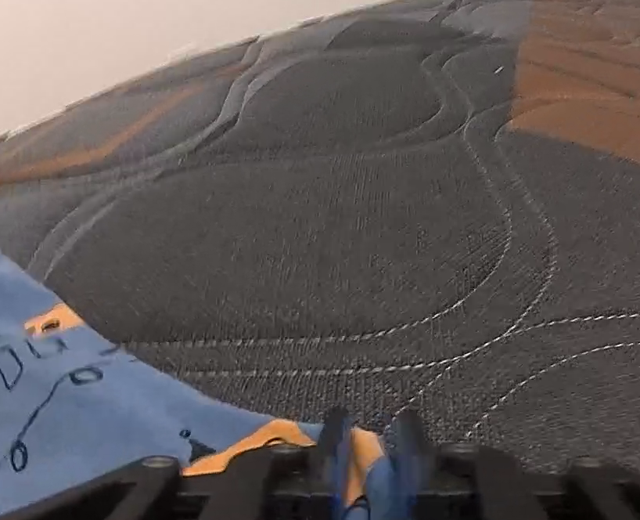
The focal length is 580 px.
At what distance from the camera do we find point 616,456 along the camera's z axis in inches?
6.62

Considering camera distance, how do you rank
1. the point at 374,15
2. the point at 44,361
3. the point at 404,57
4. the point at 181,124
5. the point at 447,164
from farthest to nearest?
the point at 374,15
the point at 404,57
the point at 181,124
the point at 447,164
the point at 44,361

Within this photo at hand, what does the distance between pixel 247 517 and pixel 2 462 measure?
0.448 ft

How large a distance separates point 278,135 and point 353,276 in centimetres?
17.6

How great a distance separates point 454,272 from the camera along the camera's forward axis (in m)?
0.262

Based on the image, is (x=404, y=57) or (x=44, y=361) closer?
(x=44, y=361)

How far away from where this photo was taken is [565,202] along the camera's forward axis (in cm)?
30.0

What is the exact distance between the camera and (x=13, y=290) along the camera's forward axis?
0.720 feet

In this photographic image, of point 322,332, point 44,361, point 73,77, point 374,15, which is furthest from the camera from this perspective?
point 73,77

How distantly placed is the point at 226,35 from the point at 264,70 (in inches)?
41.20

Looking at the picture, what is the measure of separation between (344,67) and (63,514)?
0.502 meters

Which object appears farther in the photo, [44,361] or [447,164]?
[447,164]

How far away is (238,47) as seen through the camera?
2.112 feet

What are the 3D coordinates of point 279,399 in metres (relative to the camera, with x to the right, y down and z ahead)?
(-0.016, 0.052, 0.213)

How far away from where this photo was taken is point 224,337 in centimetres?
24.4

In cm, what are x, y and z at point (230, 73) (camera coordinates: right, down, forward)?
(-9.2, -18.7, 55.9)

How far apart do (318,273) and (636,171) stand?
212 mm

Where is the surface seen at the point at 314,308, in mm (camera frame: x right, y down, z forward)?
(-3, 21, 253)

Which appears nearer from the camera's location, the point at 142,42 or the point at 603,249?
the point at 603,249

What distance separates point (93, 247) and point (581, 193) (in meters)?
0.282

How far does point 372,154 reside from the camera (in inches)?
14.55

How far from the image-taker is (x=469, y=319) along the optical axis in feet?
0.775

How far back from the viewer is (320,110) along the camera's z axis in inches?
17.34
